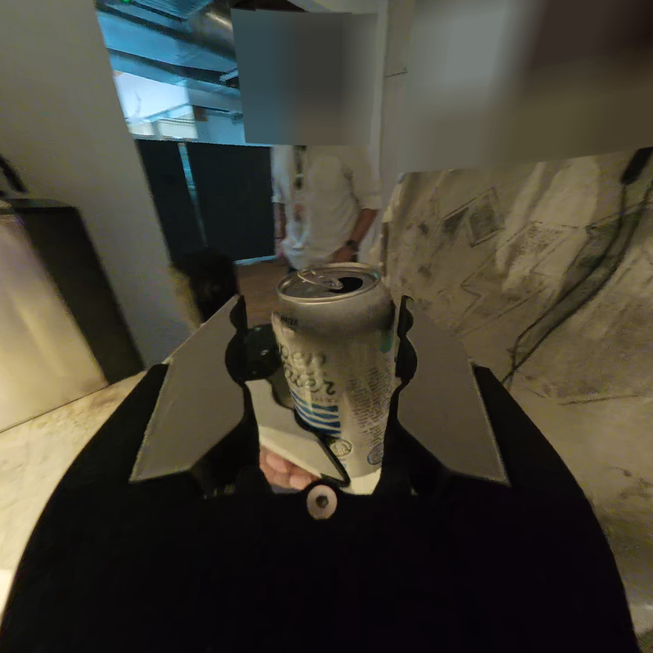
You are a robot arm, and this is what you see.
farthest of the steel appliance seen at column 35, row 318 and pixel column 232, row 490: The steel appliance seen at column 35, row 318.
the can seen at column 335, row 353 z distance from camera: 13 centimeters.
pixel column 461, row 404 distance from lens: 8 centimeters.
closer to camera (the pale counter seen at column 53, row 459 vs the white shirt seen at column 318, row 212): The pale counter.
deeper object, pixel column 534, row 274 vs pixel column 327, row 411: Pixel column 534, row 274.
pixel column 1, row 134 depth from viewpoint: 107 centimeters.
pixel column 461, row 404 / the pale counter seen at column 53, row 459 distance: 80 centimeters.
